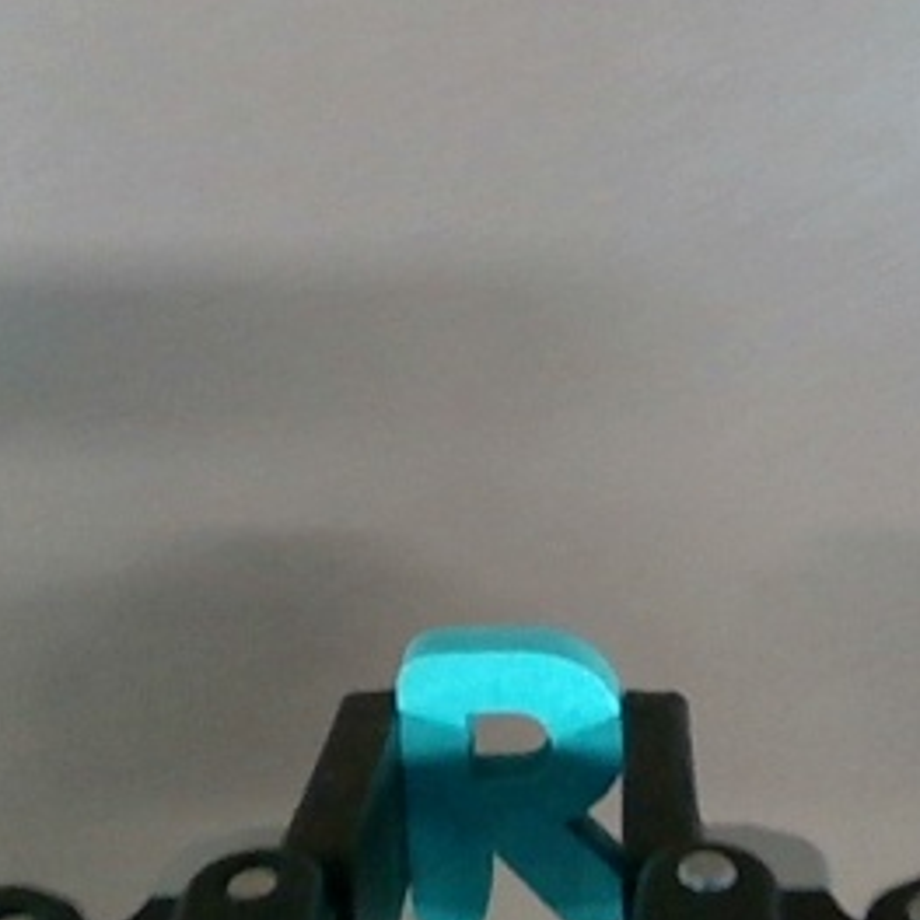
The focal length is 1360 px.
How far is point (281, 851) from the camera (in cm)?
12.1
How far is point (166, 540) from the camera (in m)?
0.256
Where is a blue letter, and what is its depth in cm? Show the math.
Pixel: (473, 806)
Edge pixels: (505, 627), (516, 868)
Apparent size = sqrt((516 - 505)^2 + (868 - 627)^2) = 241 px
Physical size ≈ 2.7 cm
Distance from the camera = focal length * physical size / apparent size = 1360 * 2.7 / 241 = 15.2 cm
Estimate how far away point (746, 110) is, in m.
0.253
